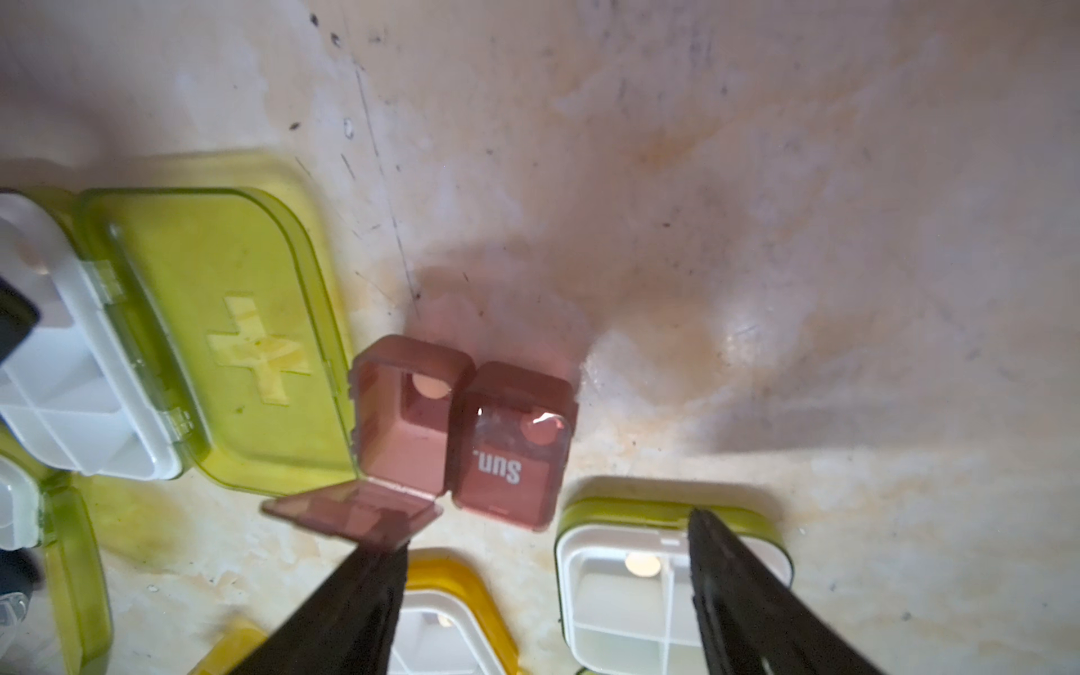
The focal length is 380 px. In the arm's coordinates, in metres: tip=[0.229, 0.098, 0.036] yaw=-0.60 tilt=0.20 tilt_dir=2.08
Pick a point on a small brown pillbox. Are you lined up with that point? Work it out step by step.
Small brown pillbox: pixel (514, 461)
Spot straight below the gripper: (549, 520)
Offset right in the image ≈ -0.009 m
Offset up in the image ≈ 0.018 m
Image right, in the arm's axes = (cos(yaw), sin(yaw)) = (cos(-0.60), sin(-0.60)) = (0.825, -0.565)
Image up, in the arm's axes = (-sin(yaw), cos(yaw)) = (0.565, 0.825)
Move = offset right × image right + offset up × image up = -0.009 × (0.825, -0.565) + 0.018 × (0.565, 0.825) = (0.003, 0.020) m
Goal = tip + move = (0.229, 0.098) + (0.003, 0.020) = (0.232, 0.118) m
Distance to move = √(0.003² + 0.020²) = 0.02022 m
Lined up (within 0.02 m)? 0.02022 ≥ 0.02, so no
